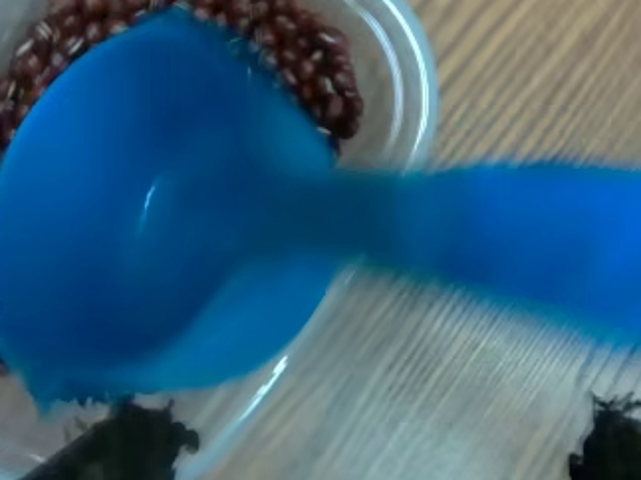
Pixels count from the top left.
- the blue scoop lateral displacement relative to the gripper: Left: 5.5cm.
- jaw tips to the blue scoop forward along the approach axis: 8.3cm.
